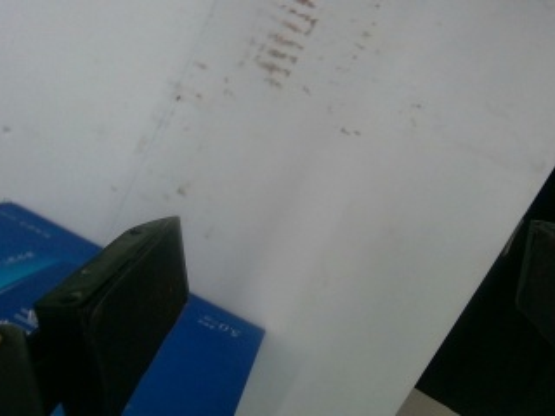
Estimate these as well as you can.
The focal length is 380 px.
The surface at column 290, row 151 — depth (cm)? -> 30.3 centimetres
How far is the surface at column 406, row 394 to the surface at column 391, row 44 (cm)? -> 29.0 centimetres
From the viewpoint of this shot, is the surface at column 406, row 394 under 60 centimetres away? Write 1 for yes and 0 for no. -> 1
